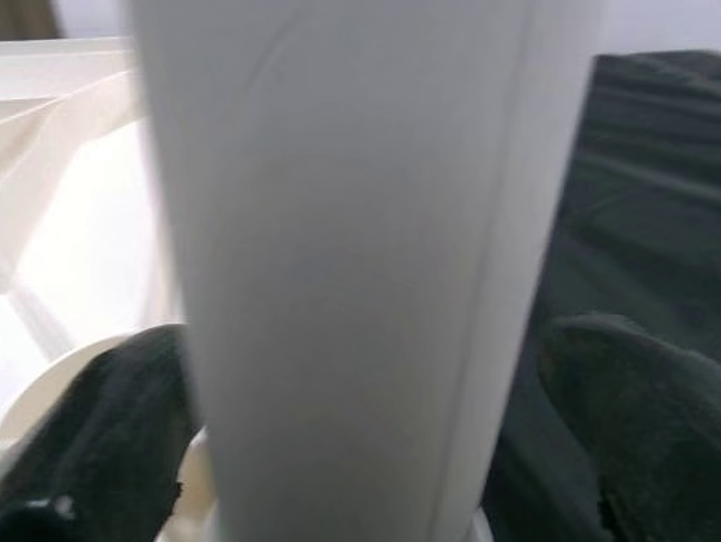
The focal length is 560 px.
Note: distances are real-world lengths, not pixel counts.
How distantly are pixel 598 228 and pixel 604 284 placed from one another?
4.8 centimetres

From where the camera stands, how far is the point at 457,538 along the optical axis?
83mm

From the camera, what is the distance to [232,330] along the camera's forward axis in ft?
0.209

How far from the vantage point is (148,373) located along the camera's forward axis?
0.232ft

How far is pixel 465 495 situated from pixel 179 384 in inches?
1.73

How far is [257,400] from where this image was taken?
0.217ft

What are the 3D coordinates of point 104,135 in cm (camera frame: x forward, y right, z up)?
(33.1, -15.5, 8.2)

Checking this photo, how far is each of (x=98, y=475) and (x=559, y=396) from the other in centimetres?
6.7

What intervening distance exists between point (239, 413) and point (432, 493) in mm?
28

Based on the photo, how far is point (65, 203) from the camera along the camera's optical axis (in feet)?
0.887

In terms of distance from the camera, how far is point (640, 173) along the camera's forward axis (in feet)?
1.022

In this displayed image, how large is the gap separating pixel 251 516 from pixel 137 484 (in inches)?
0.69

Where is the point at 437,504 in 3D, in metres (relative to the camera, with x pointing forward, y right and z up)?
(0.076, 0.010, -0.032)

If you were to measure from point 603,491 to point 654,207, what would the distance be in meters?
0.232

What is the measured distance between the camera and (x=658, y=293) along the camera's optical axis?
21.1cm

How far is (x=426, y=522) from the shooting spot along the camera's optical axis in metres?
0.075

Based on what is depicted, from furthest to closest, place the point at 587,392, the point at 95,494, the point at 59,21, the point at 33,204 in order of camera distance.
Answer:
the point at 59,21 > the point at 33,204 > the point at 587,392 > the point at 95,494

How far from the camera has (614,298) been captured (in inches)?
8.15

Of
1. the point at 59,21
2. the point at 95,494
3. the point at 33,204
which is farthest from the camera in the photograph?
the point at 59,21

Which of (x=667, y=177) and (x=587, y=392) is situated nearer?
(x=587, y=392)

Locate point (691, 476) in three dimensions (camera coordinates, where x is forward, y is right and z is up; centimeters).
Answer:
(6.5, 3.8, -2.4)

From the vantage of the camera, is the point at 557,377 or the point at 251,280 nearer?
the point at 251,280

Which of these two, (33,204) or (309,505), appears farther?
(33,204)
